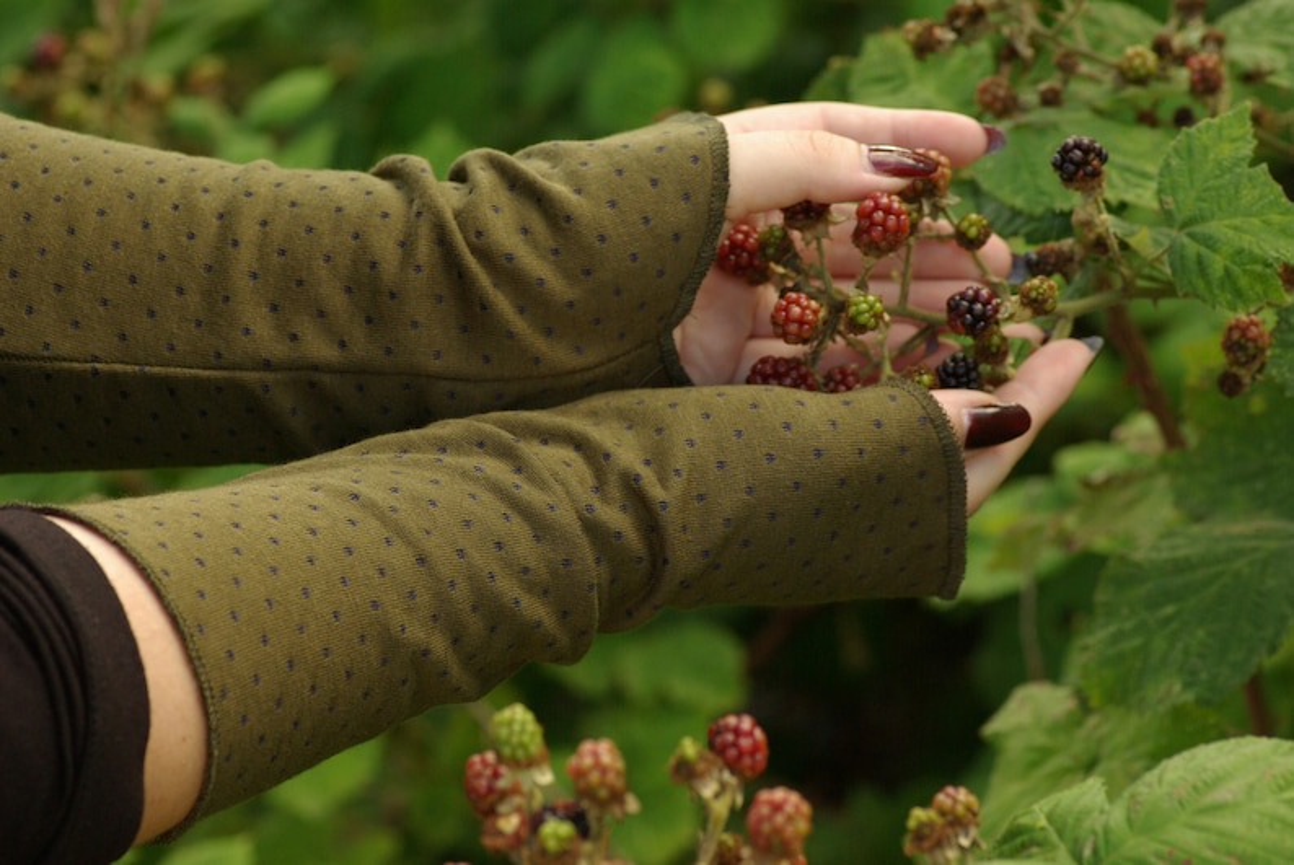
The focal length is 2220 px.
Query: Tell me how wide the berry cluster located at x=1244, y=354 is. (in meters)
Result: 0.015 m
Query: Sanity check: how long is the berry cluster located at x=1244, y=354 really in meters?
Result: 0.028 m
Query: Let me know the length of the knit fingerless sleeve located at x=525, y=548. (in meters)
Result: 0.248 m
